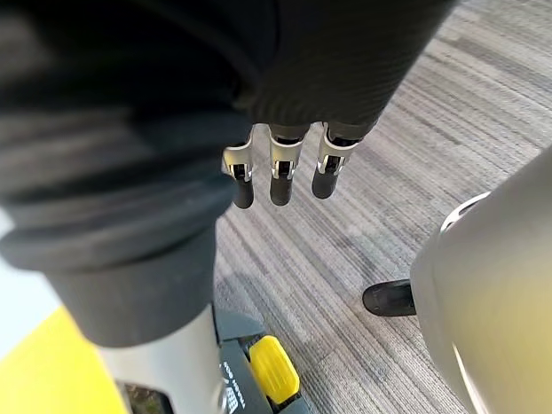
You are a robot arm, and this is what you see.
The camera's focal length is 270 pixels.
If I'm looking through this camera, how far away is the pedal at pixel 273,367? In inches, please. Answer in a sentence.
It's about 20.9 inches away.

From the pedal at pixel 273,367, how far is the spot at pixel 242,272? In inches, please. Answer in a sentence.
The distance is about 9.1 inches.

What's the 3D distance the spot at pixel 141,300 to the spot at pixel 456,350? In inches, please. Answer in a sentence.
I'd say 6.2 inches.

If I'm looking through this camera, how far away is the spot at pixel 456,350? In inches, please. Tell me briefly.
Depth: 5.5 inches.

